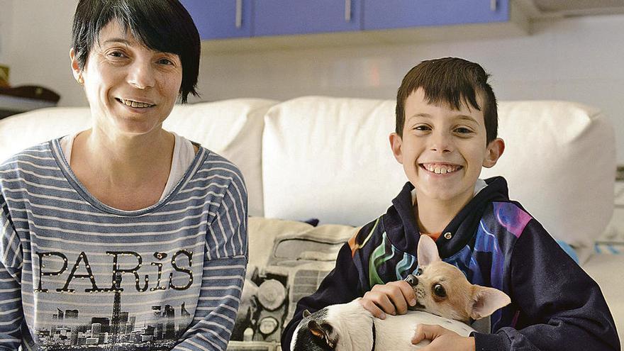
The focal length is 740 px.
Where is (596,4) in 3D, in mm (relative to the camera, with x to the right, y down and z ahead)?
(1013, -608, 2641)

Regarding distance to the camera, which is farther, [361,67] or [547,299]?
[361,67]

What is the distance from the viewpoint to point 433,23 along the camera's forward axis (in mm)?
2742

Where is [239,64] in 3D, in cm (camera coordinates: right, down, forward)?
(-34, -51, 343)

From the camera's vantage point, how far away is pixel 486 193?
3.84 feet

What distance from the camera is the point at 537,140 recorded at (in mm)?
1623

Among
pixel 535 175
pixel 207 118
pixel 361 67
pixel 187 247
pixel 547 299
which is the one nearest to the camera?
pixel 547 299

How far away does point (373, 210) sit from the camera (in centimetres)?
175

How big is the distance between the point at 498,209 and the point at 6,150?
1659 mm

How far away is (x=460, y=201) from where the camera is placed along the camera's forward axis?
1.18 meters

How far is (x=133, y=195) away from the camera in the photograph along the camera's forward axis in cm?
124

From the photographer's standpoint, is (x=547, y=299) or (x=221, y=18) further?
(x=221, y=18)

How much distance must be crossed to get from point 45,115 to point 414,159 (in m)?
1.51

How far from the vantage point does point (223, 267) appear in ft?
4.15

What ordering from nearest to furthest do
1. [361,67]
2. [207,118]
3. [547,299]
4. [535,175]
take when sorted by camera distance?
[547,299] < [535,175] < [207,118] < [361,67]

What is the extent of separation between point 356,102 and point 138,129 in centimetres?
85

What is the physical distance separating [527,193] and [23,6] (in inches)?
119

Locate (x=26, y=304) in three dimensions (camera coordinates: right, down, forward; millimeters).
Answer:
(-453, 205, 1178)

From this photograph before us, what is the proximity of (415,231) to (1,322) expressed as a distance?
0.67 m

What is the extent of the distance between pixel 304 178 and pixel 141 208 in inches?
26.0

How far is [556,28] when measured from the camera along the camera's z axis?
9.21 ft

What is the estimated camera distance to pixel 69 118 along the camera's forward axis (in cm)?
224

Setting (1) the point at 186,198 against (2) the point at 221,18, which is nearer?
(1) the point at 186,198
